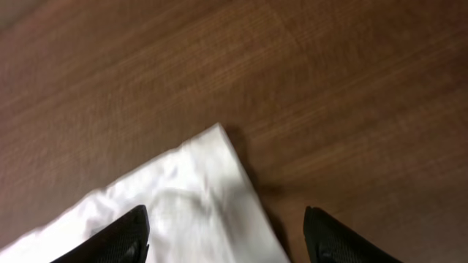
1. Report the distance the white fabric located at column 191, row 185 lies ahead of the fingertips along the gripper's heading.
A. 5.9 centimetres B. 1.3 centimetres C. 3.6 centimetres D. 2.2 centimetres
C
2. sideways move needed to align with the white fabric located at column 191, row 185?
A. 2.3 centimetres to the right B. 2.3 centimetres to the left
B
